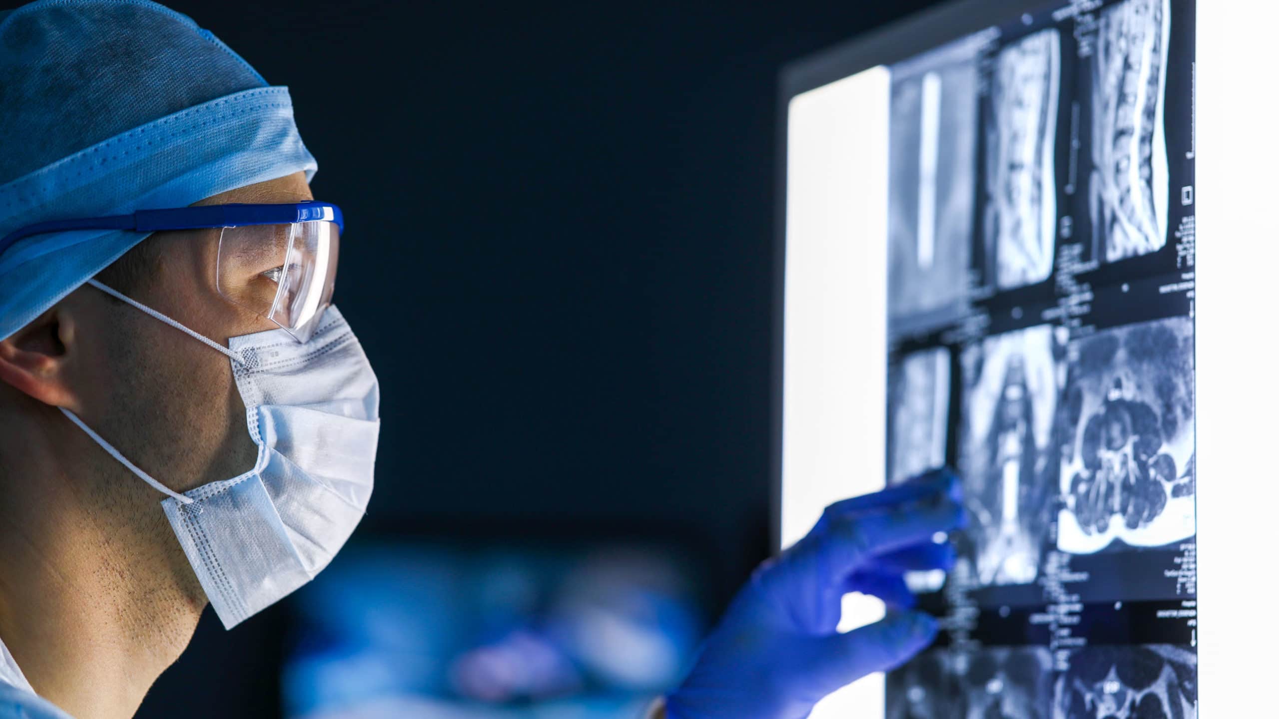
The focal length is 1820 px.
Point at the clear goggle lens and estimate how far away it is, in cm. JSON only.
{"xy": [280, 271], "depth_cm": 78.2}
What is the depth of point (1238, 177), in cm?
64.6
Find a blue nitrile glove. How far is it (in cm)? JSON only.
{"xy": [807, 608], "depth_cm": 75.5}
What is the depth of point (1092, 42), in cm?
70.5
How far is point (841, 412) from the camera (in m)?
0.814
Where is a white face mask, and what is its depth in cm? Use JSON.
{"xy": [286, 472], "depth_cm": 78.7}
